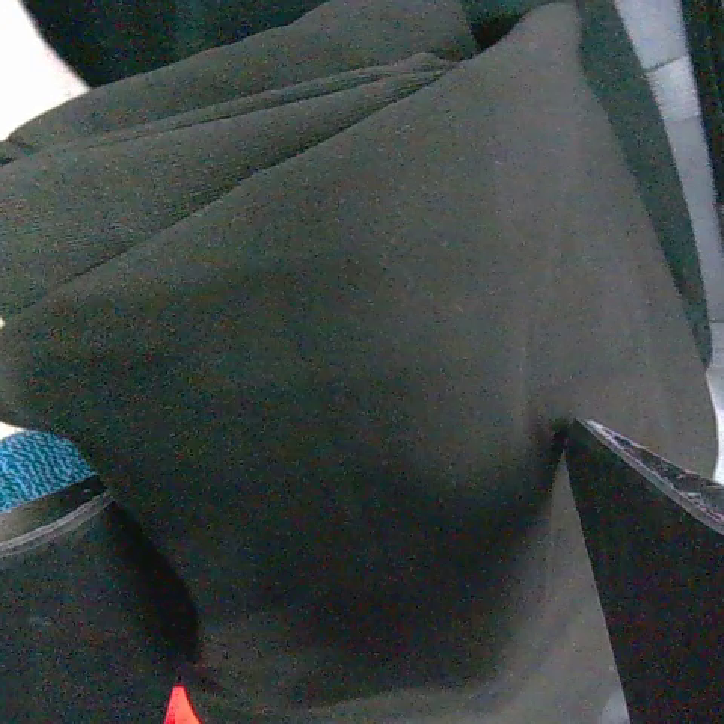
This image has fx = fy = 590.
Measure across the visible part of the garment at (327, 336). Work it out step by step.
Physical size: about 15.3 cm
Edge pixels: (224, 47), (451, 680)
Size in the image = sqrt((451 - 224)^2 + (680 - 47)^2) = 672 px
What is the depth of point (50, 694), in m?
0.079
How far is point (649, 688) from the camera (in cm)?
10.2
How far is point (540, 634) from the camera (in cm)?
15.7
